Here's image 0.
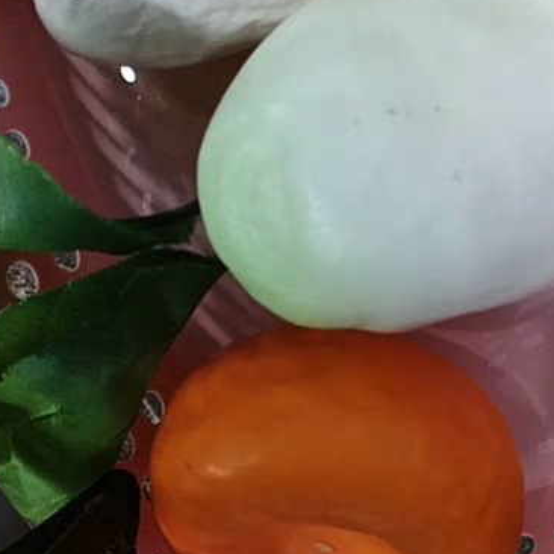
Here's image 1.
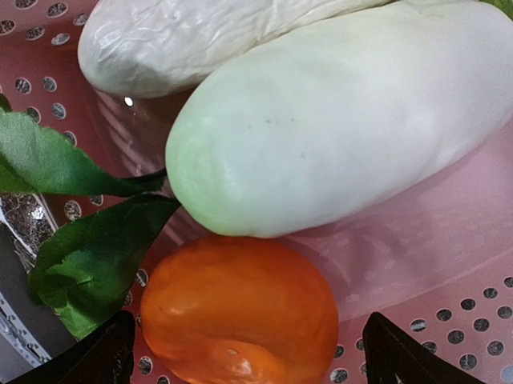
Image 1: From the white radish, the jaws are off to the left as seen in the photo.
